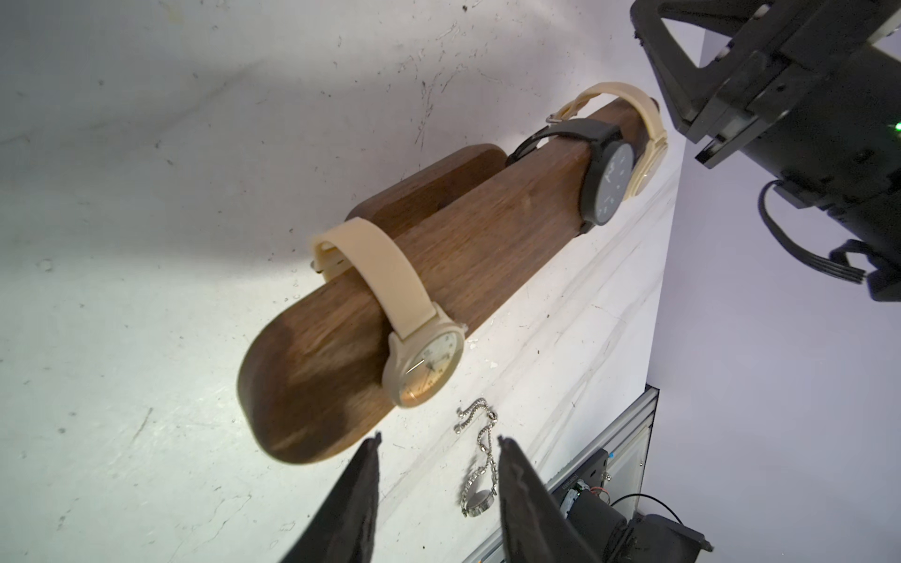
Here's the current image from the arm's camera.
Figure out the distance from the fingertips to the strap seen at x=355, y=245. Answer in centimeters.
6.6

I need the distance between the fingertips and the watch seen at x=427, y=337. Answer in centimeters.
3.4

